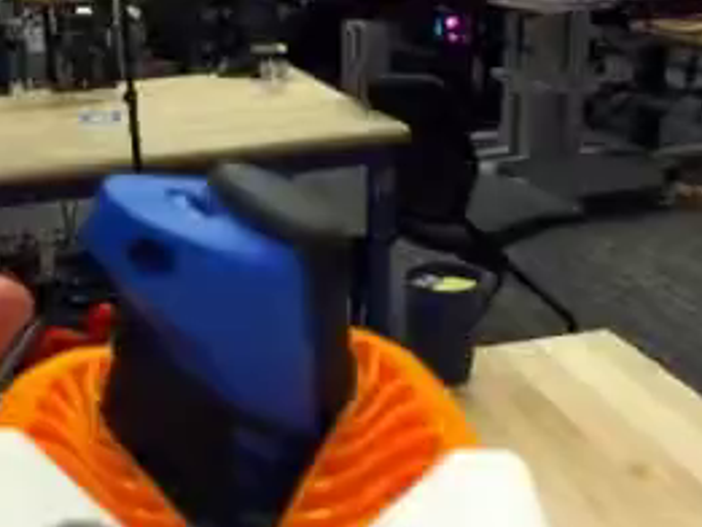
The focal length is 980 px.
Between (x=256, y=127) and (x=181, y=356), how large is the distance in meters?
2.29

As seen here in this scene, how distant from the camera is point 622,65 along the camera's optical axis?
4790 millimetres

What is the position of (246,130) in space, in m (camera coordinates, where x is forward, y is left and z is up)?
(2.366, 0.257, 0.322)

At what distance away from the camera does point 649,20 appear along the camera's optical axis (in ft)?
14.59

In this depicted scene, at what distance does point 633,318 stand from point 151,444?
3137 mm

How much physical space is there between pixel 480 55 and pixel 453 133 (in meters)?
2.21

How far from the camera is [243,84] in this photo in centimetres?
288.5

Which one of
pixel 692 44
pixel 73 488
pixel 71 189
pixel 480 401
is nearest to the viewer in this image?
pixel 73 488

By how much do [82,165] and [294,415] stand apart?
2.16m

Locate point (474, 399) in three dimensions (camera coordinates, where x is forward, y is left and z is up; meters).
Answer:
(0.933, -0.111, -0.126)

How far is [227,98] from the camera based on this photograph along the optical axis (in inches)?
107.12

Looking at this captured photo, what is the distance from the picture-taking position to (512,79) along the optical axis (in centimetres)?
442.1

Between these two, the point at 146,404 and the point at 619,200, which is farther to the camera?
the point at 619,200

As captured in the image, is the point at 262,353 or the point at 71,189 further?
the point at 71,189

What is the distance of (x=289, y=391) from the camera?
0.471ft

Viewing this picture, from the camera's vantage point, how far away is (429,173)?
105.27 inches

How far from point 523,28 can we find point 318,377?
4.40 metres

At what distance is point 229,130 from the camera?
2.37 metres

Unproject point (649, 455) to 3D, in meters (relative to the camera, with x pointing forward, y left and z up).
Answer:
(0.849, -0.242, -0.159)

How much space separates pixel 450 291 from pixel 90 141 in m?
1.65

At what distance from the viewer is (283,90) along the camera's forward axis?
2826 millimetres

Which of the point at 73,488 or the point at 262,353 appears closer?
the point at 73,488

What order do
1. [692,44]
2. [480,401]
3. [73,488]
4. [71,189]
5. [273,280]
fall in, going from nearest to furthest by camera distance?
1. [73,488]
2. [273,280]
3. [480,401]
4. [71,189]
5. [692,44]
